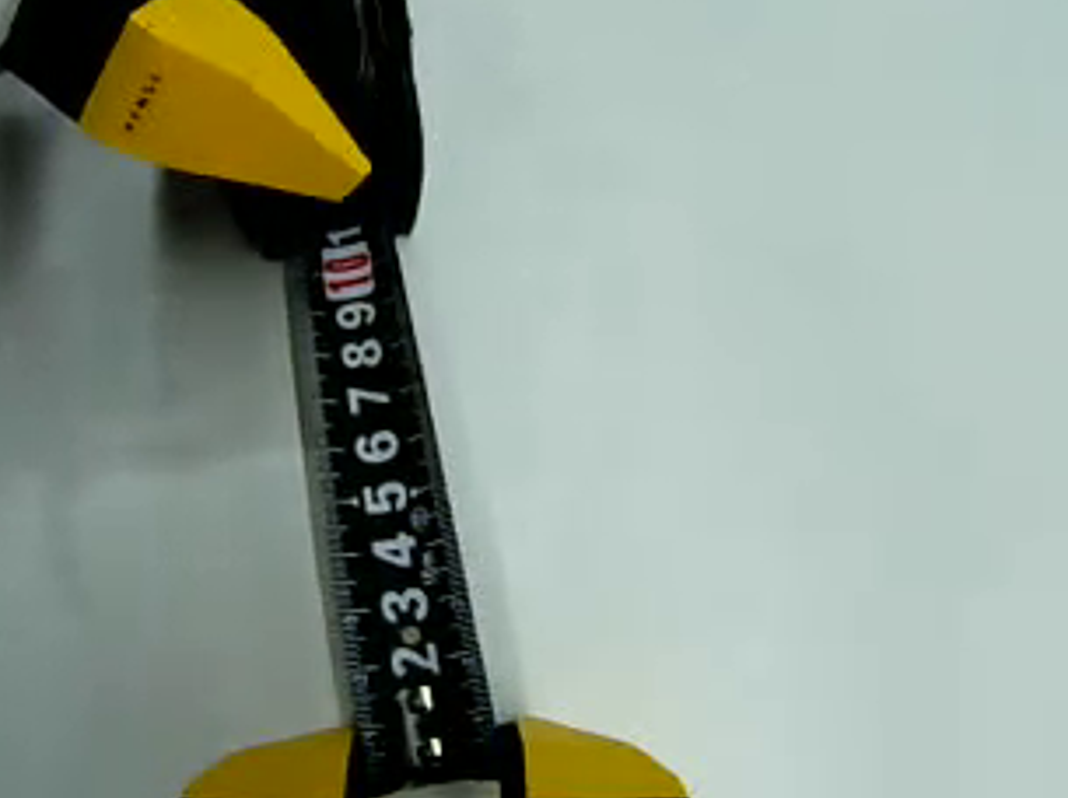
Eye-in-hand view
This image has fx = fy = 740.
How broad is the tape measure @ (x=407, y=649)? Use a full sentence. The physical width of the tape measure @ (x=407, y=649) comes out to 2.2 cm.
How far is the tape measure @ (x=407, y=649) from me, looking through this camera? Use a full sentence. The tape measure @ (x=407, y=649) has a depth from the camera of 11.1 cm.
